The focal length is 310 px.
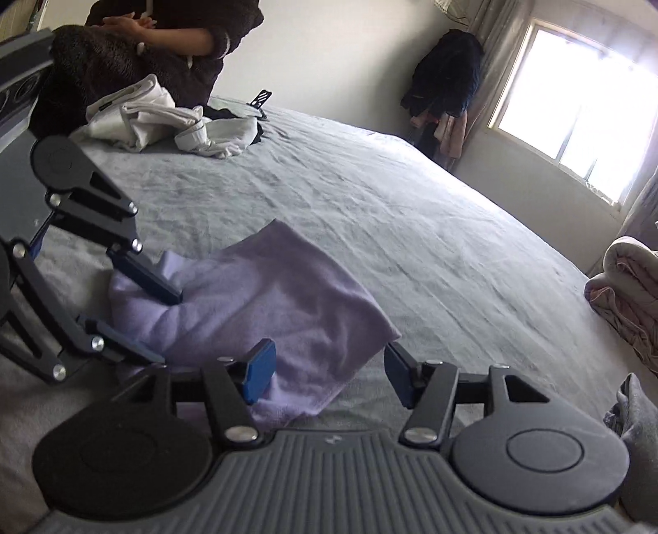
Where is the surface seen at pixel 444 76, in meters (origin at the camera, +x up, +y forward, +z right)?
(1.594, 2.006, 0.921)

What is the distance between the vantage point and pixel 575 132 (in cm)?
171.1

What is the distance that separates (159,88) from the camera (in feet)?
1.263

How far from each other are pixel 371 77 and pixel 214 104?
5.533ft

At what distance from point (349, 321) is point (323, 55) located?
2.189 m

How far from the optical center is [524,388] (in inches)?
2.79

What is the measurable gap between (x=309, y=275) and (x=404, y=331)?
0.345 feet

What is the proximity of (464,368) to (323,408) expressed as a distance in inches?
6.07

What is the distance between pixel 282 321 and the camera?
7.62 inches

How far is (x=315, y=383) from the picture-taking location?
17.6 centimetres

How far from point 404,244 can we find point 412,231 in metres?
0.061

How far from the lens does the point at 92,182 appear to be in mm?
141

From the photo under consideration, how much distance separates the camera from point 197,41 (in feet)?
1.619

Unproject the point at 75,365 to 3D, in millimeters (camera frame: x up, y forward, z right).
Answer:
(-54, 124, -147)

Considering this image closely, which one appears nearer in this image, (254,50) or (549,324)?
(549,324)

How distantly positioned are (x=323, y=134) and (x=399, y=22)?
1764mm

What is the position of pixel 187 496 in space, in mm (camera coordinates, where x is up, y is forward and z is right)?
(-37, 36, -23)

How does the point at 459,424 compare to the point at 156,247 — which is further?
the point at 156,247

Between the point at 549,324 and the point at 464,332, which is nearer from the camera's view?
the point at 464,332

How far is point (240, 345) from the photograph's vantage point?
0.528ft

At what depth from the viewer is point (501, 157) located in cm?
216.6

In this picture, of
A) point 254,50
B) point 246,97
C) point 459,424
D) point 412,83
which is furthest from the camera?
point 412,83

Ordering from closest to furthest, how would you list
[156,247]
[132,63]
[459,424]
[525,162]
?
[459,424], [156,247], [132,63], [525,162]
